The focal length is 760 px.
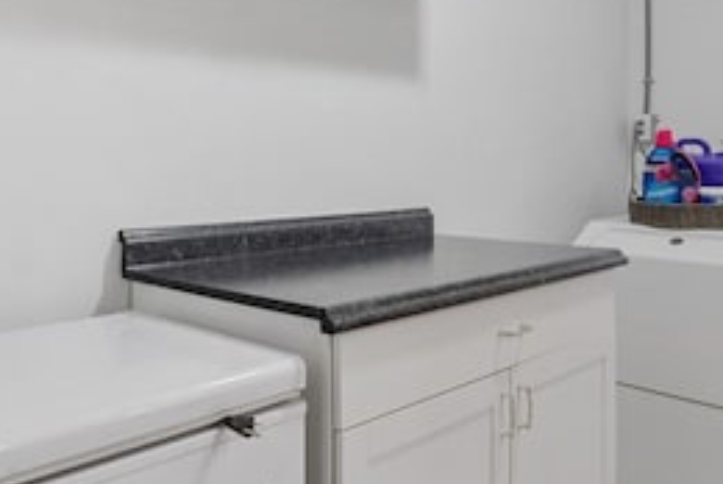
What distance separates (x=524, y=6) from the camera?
8.28ft

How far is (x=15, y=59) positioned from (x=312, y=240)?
784 mm

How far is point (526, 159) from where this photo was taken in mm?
2592

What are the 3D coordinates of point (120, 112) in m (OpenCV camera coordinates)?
(-0.47, -0.26, 1.48)

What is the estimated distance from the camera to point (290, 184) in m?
1.82

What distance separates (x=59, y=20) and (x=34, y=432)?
0.81 m

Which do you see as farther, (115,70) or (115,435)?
(115,70)

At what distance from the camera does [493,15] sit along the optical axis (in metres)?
2.40

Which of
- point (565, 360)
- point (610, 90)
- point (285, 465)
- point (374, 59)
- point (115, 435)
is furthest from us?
point (610, 90)

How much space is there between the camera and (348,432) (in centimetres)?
120

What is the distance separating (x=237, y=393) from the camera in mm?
1060

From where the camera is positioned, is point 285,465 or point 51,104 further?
point 51,104

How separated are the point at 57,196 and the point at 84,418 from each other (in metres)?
0.62

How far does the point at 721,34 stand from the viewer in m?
2.87

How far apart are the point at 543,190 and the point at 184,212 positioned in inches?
58.4

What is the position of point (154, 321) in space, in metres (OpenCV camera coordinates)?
(-0.37, 0.13, 1.40)

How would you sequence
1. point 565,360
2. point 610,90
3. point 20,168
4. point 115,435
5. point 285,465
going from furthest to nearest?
point 610,90, point 565,360, point 20,168, point 285,465, point 115,435

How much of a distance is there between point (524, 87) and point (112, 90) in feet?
5.04

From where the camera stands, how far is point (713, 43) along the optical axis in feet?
9.50

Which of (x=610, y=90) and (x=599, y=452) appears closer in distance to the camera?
(x=599, y=452)

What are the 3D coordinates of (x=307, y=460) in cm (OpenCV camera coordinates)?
(-8, 33, 123)

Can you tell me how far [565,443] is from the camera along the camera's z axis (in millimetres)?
1699

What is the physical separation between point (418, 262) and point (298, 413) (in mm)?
572
